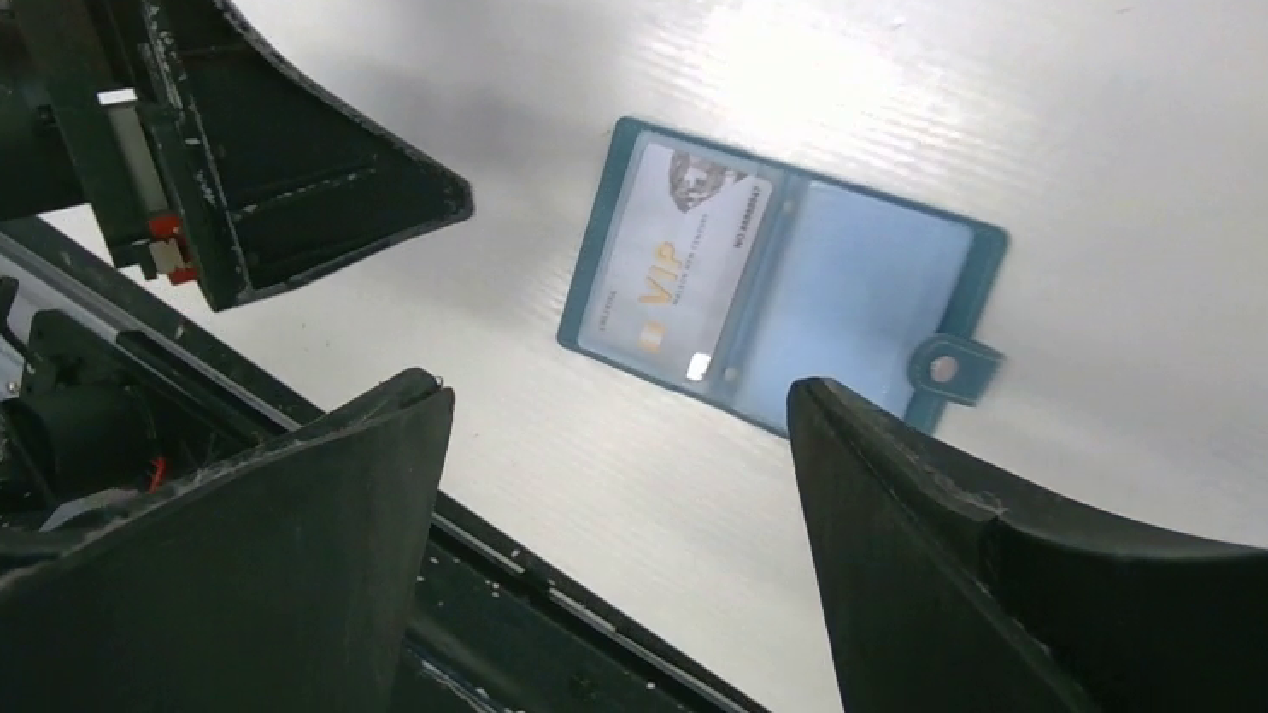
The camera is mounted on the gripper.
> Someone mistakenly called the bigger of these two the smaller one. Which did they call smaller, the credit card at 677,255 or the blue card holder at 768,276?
The blue card holder.
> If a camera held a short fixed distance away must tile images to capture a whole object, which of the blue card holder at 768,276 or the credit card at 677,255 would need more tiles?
The blue card holder.
